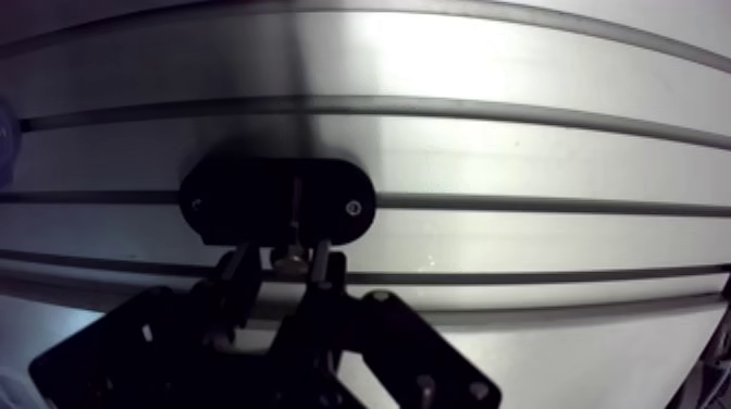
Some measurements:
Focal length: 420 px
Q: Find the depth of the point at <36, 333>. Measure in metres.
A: The camera is 0.263 m from the point at <36, 333>.
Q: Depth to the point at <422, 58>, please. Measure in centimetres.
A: Depth: 18.1 cm.
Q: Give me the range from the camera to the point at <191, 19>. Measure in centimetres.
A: The point at <191, 19> sits about 17.3 cm away.
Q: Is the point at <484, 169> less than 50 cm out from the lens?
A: yes
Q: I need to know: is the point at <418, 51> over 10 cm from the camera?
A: yes
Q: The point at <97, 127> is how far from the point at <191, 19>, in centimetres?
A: Looks like 8.5 cm.
